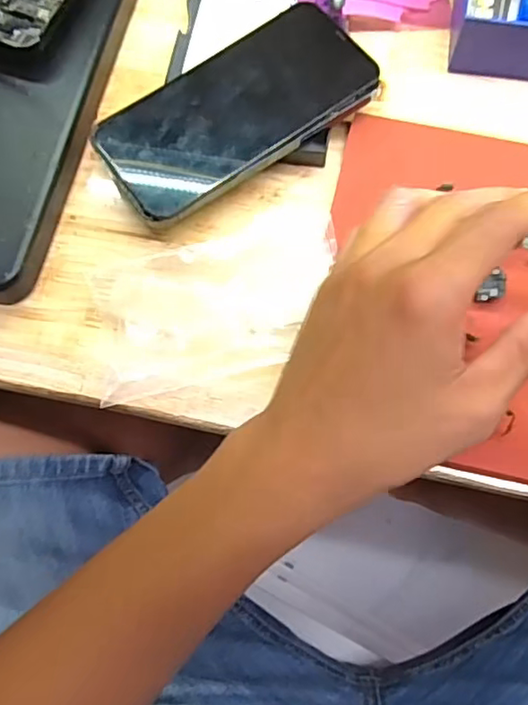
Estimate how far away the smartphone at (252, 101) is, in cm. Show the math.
Edge pixels: (115, 184), (354, 41)
True size across the view ≈ 15.8 cm
Size in pixels = √((354 − 115)² + (184 − 41)²) = 279 px
Focal length ≈ 580 px
Depth = focal length × true size / size in pixels = 580 × 15.8 / 279 = 32.8 cm
